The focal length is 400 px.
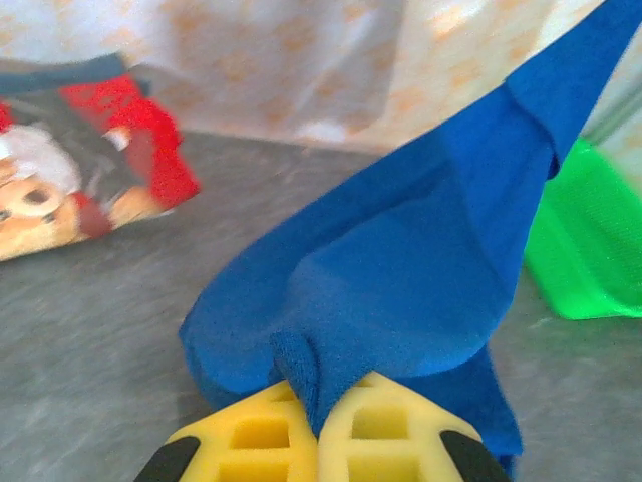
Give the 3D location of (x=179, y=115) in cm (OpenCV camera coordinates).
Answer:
(-21.1, -19.4, 60.5)

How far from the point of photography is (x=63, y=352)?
37.9 cm

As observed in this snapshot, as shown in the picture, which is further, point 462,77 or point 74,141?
point 462,77

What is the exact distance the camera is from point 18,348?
0.37 m

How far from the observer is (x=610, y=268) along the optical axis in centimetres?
70.3

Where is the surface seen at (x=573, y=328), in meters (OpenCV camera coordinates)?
(0.396, 0.134, 0.602)

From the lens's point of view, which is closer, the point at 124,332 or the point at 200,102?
the point at 124,332

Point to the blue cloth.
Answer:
(421, 261)

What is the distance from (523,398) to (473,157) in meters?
0.35

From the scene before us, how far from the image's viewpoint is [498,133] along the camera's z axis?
31.2cm

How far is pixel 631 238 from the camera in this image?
688mm

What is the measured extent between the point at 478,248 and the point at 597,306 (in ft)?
1.20

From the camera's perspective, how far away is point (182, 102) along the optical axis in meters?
0.60

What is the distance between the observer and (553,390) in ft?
1.72

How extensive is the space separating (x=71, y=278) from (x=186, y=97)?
1.026 feet

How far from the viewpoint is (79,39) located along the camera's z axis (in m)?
0.50

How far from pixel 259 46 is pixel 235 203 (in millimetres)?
220

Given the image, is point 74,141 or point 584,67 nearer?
point 584,67
